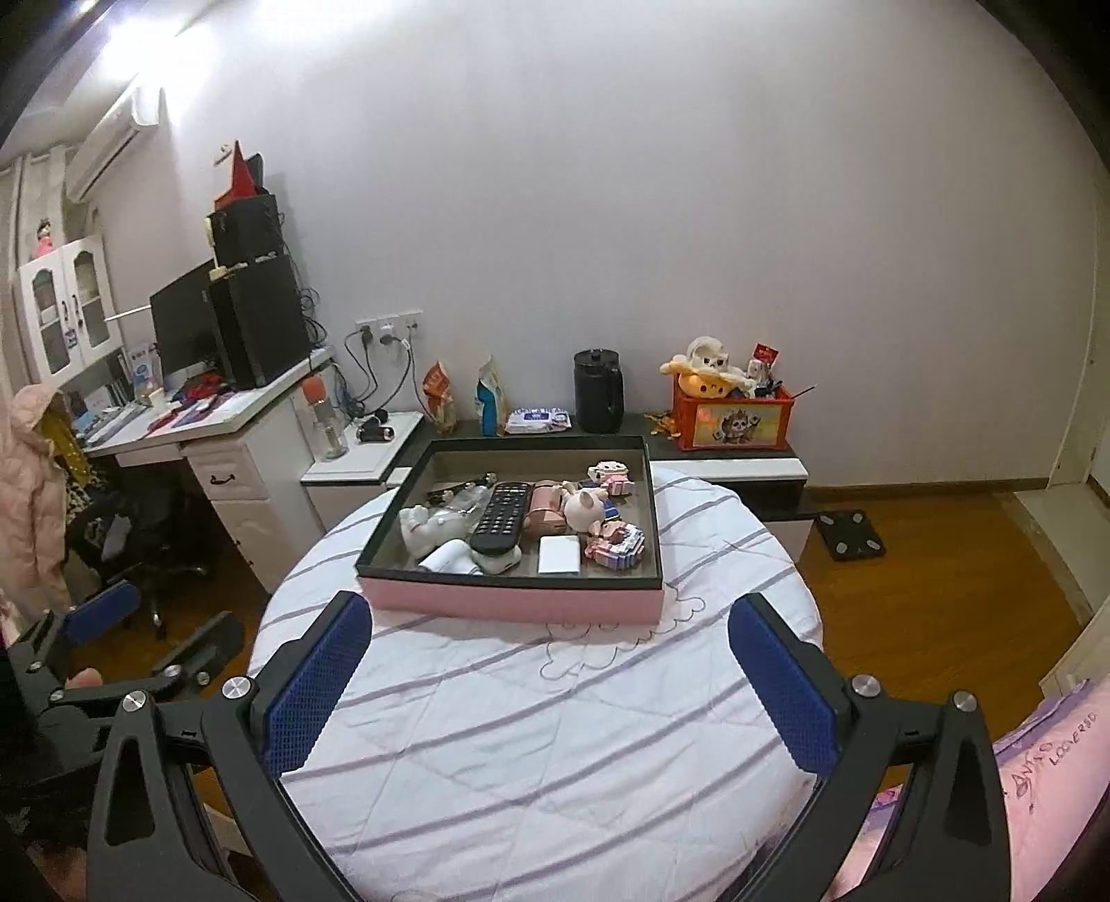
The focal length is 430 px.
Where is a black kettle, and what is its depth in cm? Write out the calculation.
Pixel: (596, 391)
Endpoints: (575, 392), (624, 390)
Apparent size = √((624 − 575)² + (392 − 390)²) = 49 px
Actual size ≈ 14.2 cm
Depth = focal length × actual size / apparent size = 430 × 14.2 / 49 = 124.6 cm
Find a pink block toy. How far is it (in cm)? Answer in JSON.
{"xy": [617, 545], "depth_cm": 40.7}
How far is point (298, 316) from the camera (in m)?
1.154
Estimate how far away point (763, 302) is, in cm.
110.6
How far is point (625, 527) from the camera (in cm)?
42.7
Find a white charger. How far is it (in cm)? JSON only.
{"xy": [558, 553], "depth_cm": 40.6}
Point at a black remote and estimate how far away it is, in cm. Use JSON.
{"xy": [502, 517], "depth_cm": 44.4}
